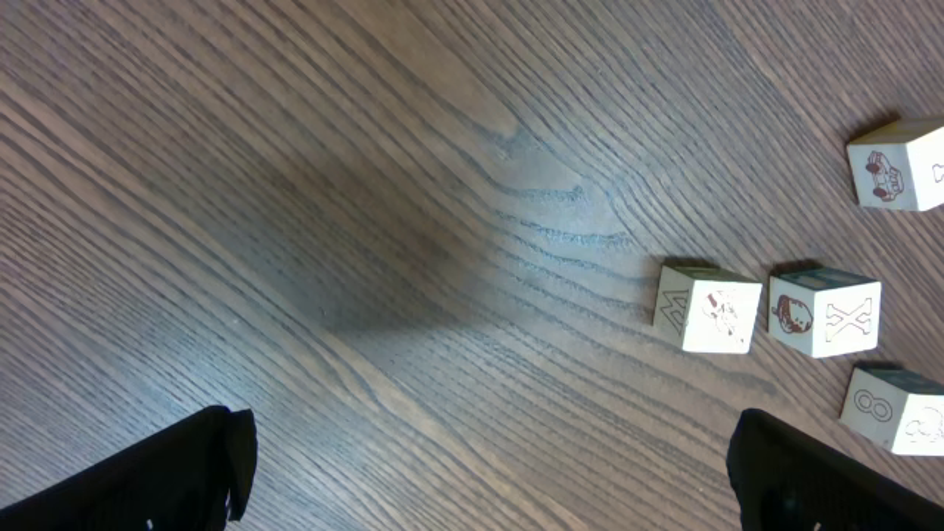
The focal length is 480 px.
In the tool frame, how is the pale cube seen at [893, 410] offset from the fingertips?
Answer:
right by 19.7 cm / down by 8.6 cm / forward by 10.0 cm
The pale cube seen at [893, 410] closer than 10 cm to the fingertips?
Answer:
no
